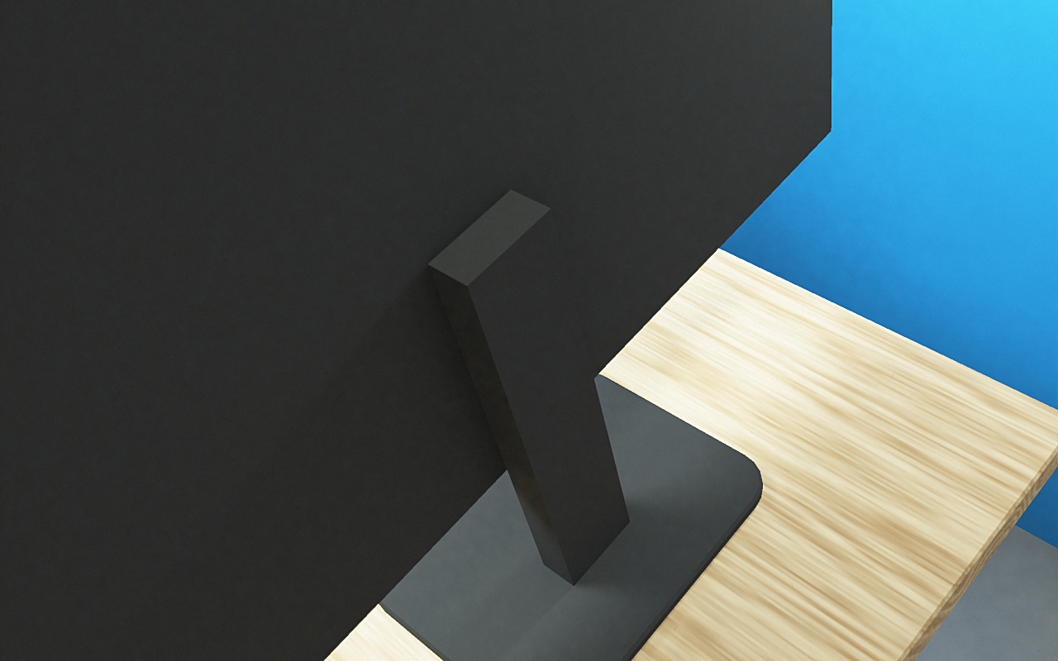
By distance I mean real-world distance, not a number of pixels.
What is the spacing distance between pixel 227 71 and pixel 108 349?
10.4 centimetres

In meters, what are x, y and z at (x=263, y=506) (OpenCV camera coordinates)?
(-0.114, 0.075, 0.464)

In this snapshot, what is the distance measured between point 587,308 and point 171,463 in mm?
251

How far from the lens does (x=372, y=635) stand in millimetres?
678

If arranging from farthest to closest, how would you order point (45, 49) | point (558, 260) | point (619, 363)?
point (619, 363)
point (558, 260)
point (45, 49)

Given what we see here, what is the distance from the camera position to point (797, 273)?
1374 mm

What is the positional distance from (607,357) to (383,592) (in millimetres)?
184

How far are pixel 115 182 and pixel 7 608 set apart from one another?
6.33 inches

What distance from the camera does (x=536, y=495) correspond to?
0.59m

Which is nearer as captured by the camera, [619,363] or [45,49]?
[45,49]

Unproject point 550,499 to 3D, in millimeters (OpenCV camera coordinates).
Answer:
(12, 92, 594)

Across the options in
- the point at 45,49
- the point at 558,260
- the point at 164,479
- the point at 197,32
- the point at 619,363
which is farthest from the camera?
the point at 619,363

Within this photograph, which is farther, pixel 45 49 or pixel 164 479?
pixel 164 479

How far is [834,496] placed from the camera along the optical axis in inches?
26.62

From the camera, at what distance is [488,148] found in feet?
1.56

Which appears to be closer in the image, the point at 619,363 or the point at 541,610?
the point at 541,610

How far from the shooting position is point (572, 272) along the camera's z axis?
56.6 centimetres

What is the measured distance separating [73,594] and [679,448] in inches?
16.01

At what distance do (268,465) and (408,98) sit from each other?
163mm

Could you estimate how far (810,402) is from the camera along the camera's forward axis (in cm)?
72.5

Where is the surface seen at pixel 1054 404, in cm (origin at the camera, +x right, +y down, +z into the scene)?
(57.9, 8.2, 119.6)

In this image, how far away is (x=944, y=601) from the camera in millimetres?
620

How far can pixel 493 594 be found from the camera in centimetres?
66.8
